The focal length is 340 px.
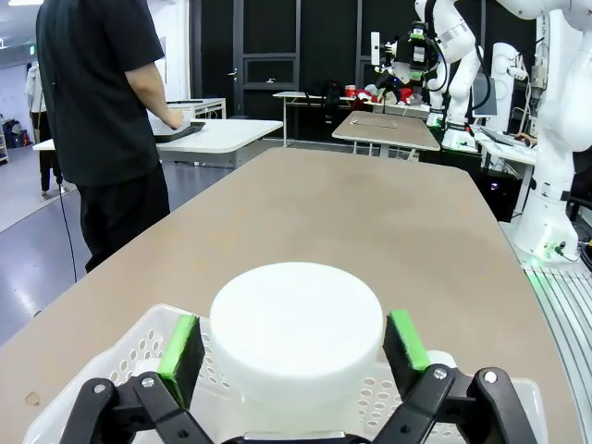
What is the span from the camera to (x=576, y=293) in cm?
56.6

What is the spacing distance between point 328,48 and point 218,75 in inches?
69.21

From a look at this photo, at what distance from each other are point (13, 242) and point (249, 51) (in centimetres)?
394.2

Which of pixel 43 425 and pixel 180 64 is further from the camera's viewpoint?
pixel 180 64

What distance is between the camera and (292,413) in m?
0.089

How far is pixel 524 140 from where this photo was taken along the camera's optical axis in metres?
2.046

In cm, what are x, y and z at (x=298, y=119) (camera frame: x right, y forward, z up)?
(4.4, 448.1, 150.2)

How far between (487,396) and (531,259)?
0.791 meters

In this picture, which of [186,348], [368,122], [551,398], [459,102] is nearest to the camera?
[186,348]

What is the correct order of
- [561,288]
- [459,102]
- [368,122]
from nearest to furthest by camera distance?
[561,288], [459,102], [368,122]

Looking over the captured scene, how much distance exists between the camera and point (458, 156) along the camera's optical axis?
5.530 ft

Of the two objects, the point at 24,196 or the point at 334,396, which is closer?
the point at 334,396

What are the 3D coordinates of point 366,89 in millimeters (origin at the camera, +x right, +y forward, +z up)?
(868, 3765, 1684)

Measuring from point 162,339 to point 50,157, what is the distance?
3737 mm

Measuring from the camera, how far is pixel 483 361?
0.280 metres

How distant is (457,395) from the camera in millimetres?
89

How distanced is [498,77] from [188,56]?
171.97 inches

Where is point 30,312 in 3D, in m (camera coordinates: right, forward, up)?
(-1.485, 1.423, -0.472)

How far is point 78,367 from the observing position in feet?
0.830

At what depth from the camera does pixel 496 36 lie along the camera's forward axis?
338.7 centimetres

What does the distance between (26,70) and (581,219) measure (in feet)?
29.486

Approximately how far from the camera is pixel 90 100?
2.432ft

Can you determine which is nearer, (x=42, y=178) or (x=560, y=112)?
(x=560, y=112)
